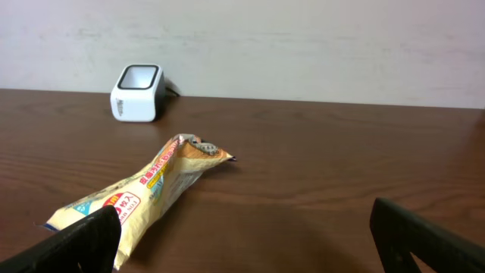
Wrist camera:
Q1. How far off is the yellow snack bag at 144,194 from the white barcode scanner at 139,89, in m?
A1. About 0.301 metres.

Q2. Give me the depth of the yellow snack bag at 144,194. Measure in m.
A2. About 0.236 metres.

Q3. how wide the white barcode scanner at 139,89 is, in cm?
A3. About 10.5 centimetres.

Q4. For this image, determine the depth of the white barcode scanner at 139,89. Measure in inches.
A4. About 18.8 inches.

